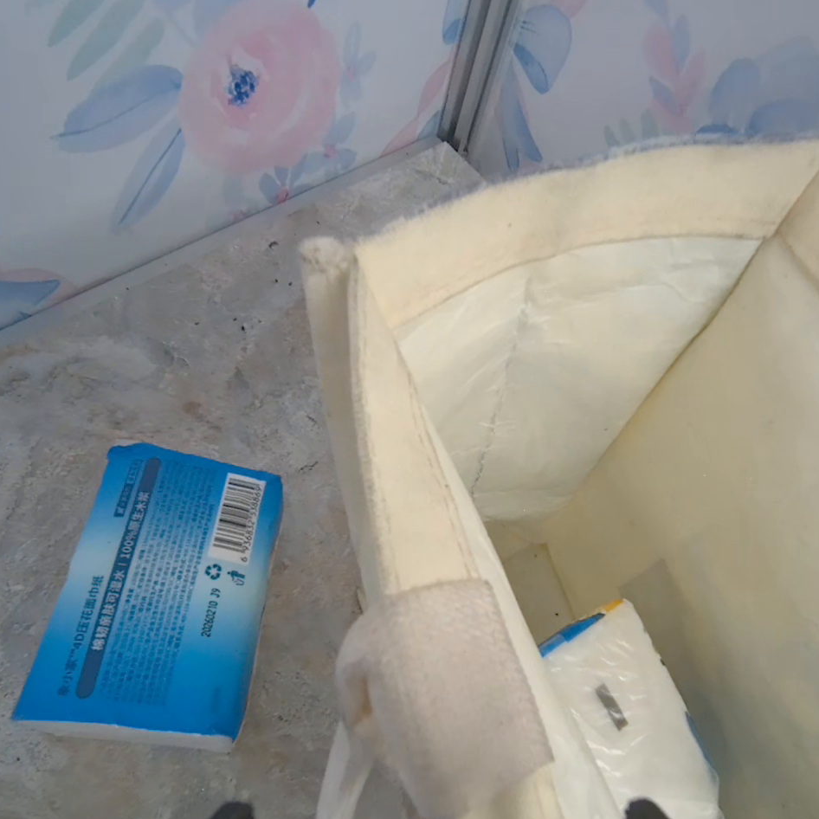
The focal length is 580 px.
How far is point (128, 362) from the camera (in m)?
0.393
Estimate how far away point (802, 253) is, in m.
0.172
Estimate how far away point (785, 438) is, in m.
0.193
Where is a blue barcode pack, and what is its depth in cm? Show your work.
Position in the image: (145, 662)
Opposite edges: (66, 579), (259, 626)
Size in pixels = √((259 - 66)² + (626 - 579)²) = 199 px
True size ≈ 8.9 cm
Distance from the camera = focal length · true size / size in pixels = 580 · 8.9 / 199 = 25.9 cm
